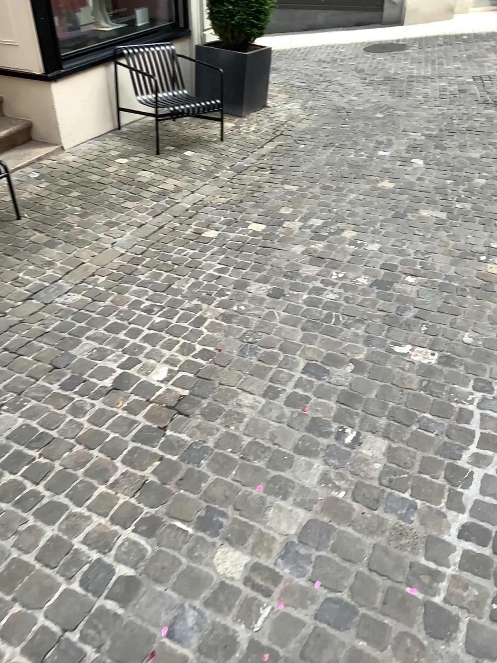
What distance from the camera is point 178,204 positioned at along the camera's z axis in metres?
3.94

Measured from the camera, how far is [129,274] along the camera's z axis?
3113mm

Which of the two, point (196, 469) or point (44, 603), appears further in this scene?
point (196, 469)

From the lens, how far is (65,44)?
466cm

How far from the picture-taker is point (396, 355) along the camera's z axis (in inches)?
94.2

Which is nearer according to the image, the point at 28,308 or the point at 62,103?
the point at 28,308

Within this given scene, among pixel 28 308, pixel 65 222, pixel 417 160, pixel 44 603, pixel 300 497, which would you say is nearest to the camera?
pixel 44 603

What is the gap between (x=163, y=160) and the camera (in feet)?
15.6

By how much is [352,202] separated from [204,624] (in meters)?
3.07

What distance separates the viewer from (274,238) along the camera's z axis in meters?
3.44

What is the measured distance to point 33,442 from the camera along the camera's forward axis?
2.02m

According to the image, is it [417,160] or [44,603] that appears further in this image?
[417,160]

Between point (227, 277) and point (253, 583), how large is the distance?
5.94 ft

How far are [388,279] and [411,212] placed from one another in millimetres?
969

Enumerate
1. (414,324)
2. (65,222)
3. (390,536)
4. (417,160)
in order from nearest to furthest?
(390,536) < (414,324) < (65,222) < (417,160)

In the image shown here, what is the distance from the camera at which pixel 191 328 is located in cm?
263

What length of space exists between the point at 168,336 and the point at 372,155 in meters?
3.09

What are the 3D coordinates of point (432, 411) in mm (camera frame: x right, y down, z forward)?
(702, 332, 2084)

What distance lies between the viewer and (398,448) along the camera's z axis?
1.94m

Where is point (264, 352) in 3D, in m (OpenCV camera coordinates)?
(0.07, 0.12, 2.45)

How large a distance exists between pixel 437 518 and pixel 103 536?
3.37 feet

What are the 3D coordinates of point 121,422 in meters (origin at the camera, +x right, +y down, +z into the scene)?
(-0.48, 0.37, 2.11)

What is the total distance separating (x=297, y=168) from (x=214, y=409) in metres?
2.98
